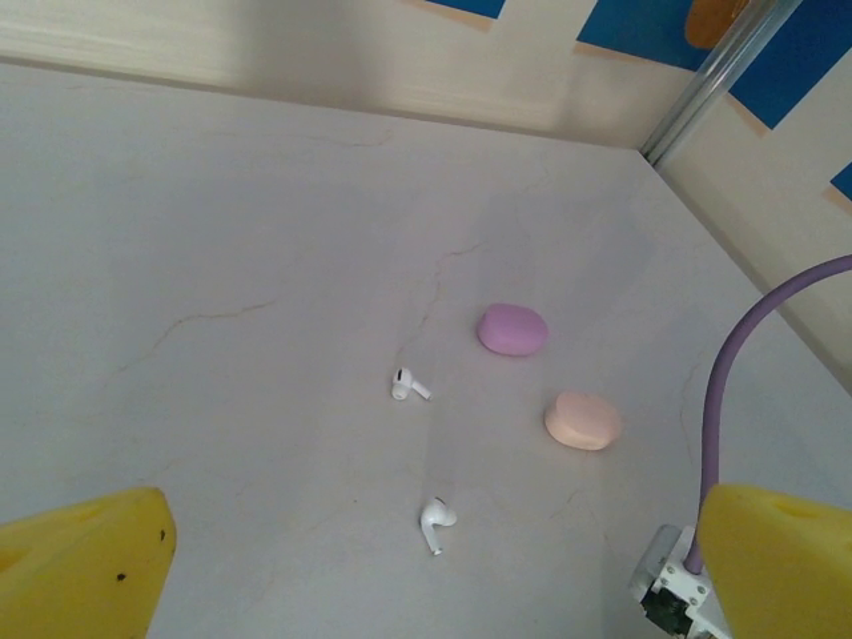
Hey, how wide's the purple case located at (513, 329) (inches)? Approximately 2.4 inches.
I'd like the distance from the camera to the purple case located at (513, 329). I need it in inches. Approximately 17.1 inches.
